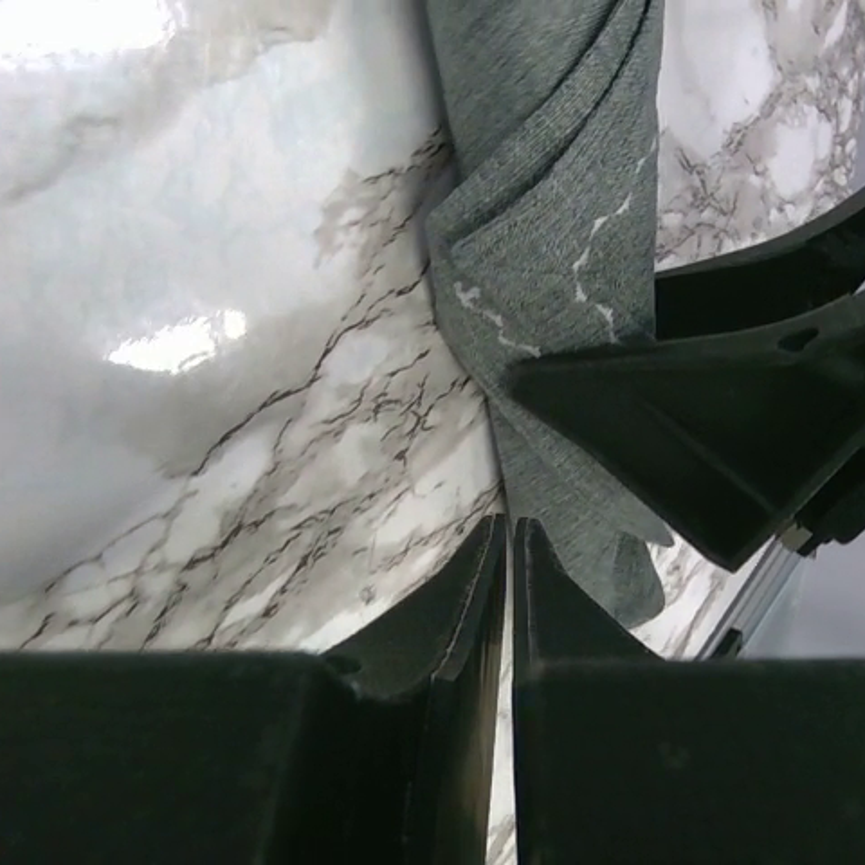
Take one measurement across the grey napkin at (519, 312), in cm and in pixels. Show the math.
Real size ~ 6.0 cm
Opposite edges: (436, 314), (653, 310)
Size in the image = sqrt((653 - 436)**2 + (314 - 310)**2) = 217 px
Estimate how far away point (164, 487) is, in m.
0.147
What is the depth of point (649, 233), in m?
0.190
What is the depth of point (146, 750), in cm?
3.1
